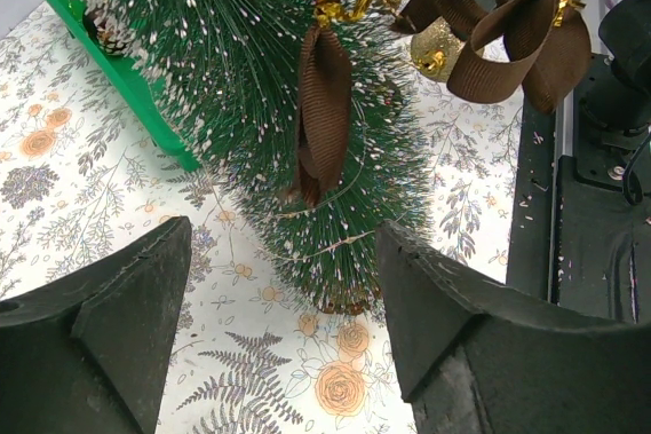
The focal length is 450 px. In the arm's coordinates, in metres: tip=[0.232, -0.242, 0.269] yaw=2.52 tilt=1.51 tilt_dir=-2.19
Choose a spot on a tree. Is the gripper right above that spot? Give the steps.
Tree: pixel (251, 65)
Going straight down, the gripper lands at: (305, 391)
Offset right in the picture ≈ -0.005 m
Offset up in the picture ≈ 0.025 m
Picture right, in the arm's axes = (cos(yaw), sin(yaw)) = (cos(2.52), sin(2.52)) = (-0.813, 0.582)
Picture up, in the arm's axes = (-sin(yaw), cos(yaw)) = (-0.582, -0.813)
Move = offset right × picture right + offset up × picture up = -0.005 × (-0.813, 0.582) + 0.025 × (-0.582, -0.813) = (-0.010, -0.023) m
New position = tip + move = (0.232, -0.242) + (-0.010, -0.023) = (0.222, -0.265) m
Distance to move = √((-0.010)² + (-0.023)²) = 0.025 m
Lined up (within 0.02 m)? 0.025 ≥ 0.02, so no
